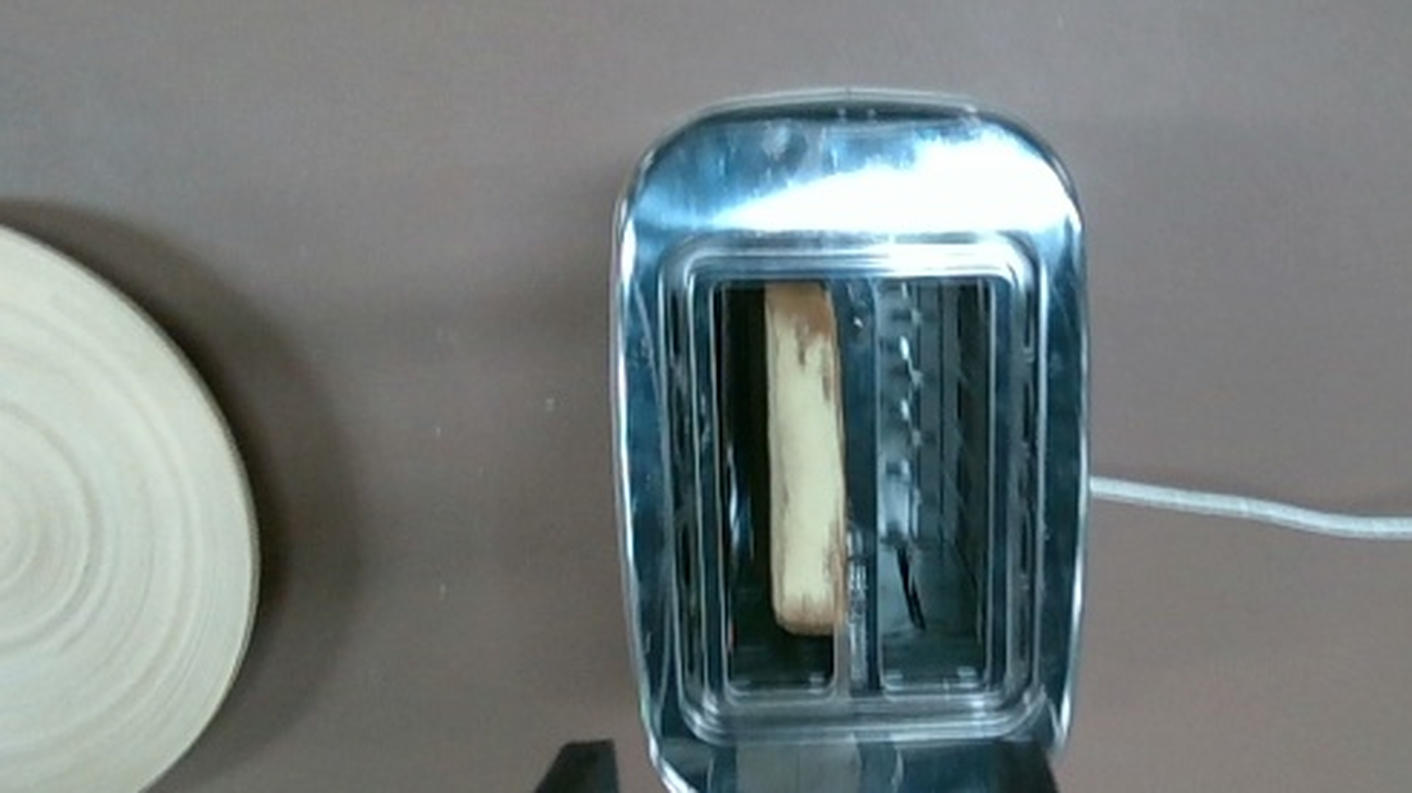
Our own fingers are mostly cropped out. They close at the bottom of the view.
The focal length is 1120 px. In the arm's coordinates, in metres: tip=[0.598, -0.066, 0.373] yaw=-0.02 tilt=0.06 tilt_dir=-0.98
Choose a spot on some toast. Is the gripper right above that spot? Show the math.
Toast: pixel (803, 452)
Going straight down, the gripper lands at: (813, 479)
Offset right in the image ≈ -0.003 m
Offset up in the image ≈ 0.008 m
Image right, in the arm's axes = (cos(yaw), sin(yaw)) = (cos(-0.02), sin(-0.02)) = (1.000, -0.020)
Image up, in the arm's axes = (-sin(yaw), cos(yaw)) = (0.020, 1.000)
Move = offset right × image right + offset up × image up = -0.003 × (1.000, -0.020) + 0.008 × (0.020, 1.000) = (-0.003, 0.008) m
New position = tip + move = (0.598, -0.066) + (-0.003, 0.008) = (0.595, -0.058) m
Length of the move = √((-0.003)² + 0.008²) = 0.009 m
Lined up (within 0.02 m)? 0.009 < 0.02, so yes
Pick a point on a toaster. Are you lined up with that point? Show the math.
Toaster: pixel (826, 777)
Going straight down, the gripper lands at: (813, 479)
Offset right in the image ≈ 0.002 m
Offset up in the image ≈ -0.107 m
Image right, in the arm's axes = (cos(yaw), sin(yaw)) = (cos(-0.02), sin(-0.02)) = (1.000, -0.020)
Image up, in the arm's axes = (-sin(yaw), cos(yaw)) = (0.020, 1.000)
Move = offset right × image right + offset up × image up = 0.002 × (1.000, -0.020) + (-0.107) × (0.020, 1.000) = (0.000, -0.107) m
New position = tip + move = (0.598, -0.066) + (0.000, -0.107) = (0.598, -0.173) m
Length of the move = √(0.000² + (-0.107)²) = 0.107 m
Lined up (within 0.02 m)? 0.107 ≥ 0.02, so no
